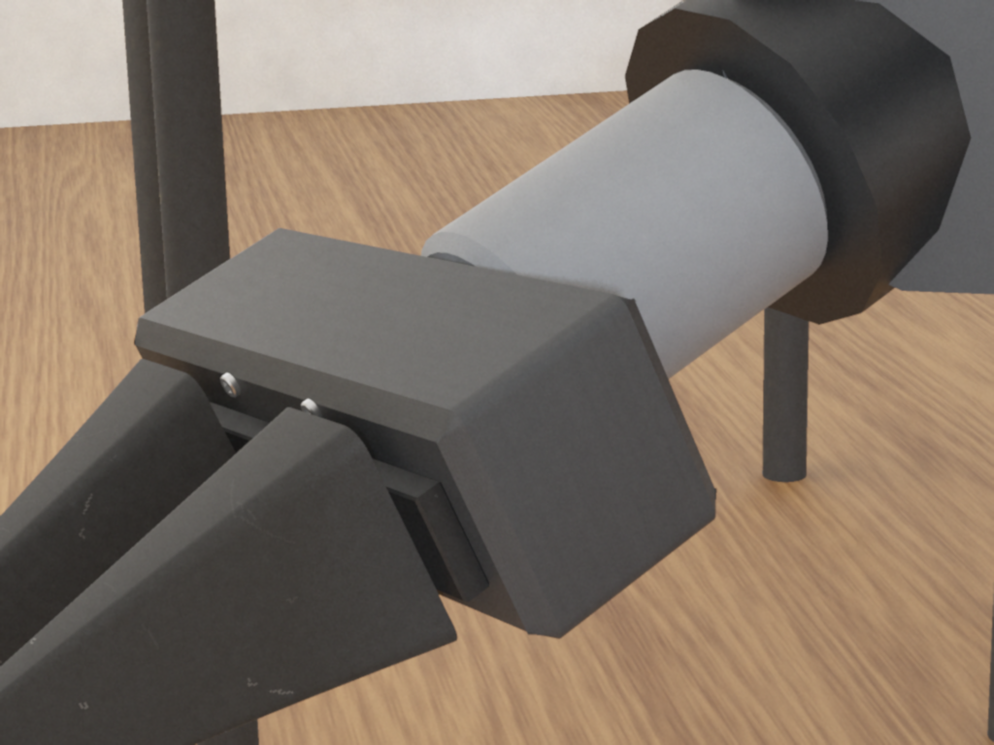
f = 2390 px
<question>the surface at 473,277 further from lens than the surface at 898,645</question>
<answer>No</answer>
<question>What distance is the surface at 338,564 from the camera at? Use a full sentence.</question>
<answer>The distance from the camera to the surface at 338,564 is 42.3 cm.</answer>
<question>Please report the distance between the lens and the surface at 927,168. Use a full sentence.</question>
<answer>Relative to the camera, the surface at 927,168 sits at a depth of 49.1 cm.</answer>
<question>Estimate the camera's range to the surface at 820,3. Use a full sentence.</question>
<answer>The surface at 820,3 has a depth from the camera of 49.2 cm.</answer>
<question>Say the depth of the surface at 749,17. Use a full sentence.</question>
<answer>The z-distance from the camera to the surface at 749,17 is 49.0 cm.</answer>
<question>Please report the distance between the lens and the surface at 398,344. Use a full sentence.</question>
<answer>The depth at the surface at 398,344 is 44.1 cm.</answer>
